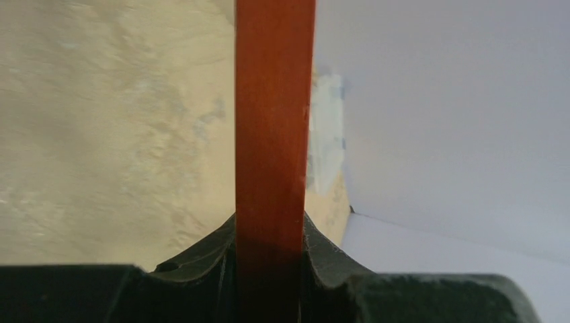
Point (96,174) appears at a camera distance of 0.217 meters.
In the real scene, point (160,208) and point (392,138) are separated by 0.527 meters, point to point.
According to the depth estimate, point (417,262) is 0.934 meters from the camera.
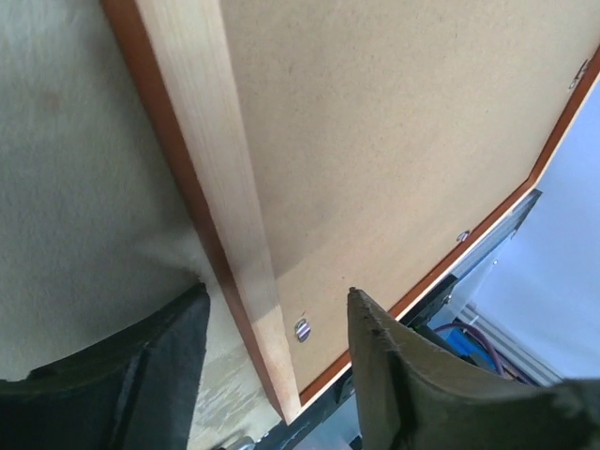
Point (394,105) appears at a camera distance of 0.149 meters.
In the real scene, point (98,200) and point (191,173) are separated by 0.024 meters, point to point.
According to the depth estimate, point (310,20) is 0.099 meters from the camera.
